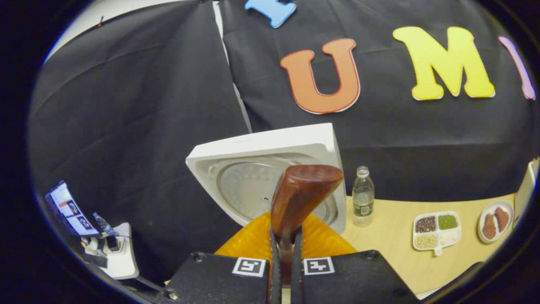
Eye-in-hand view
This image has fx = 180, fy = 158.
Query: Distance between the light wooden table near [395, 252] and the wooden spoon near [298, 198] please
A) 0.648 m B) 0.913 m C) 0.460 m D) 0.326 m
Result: C)
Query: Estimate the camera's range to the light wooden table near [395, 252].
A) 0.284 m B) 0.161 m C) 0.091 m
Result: A)
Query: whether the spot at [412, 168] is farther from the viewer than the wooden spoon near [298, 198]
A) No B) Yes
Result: B)
